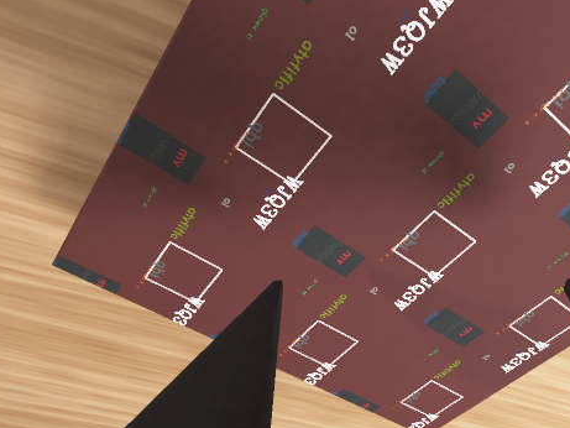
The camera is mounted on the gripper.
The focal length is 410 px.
| far object the box at pixel (422, 145) vs the spot at pixel (157, 42) | the spot at pixel (157, 42) |
| the spot at pixel (142, 162) distance from lens | 125 mm |
| the spot at pixel (524, 181) camera depth | 118 mm |
| distant one of the spot at pixel (297, 389), the spot at pixel (99, 24) | the spot at pixel (297, 389) |
| the box at pixel (422, 145) / the spot at pixel (99, 24) distance | 110 mm |
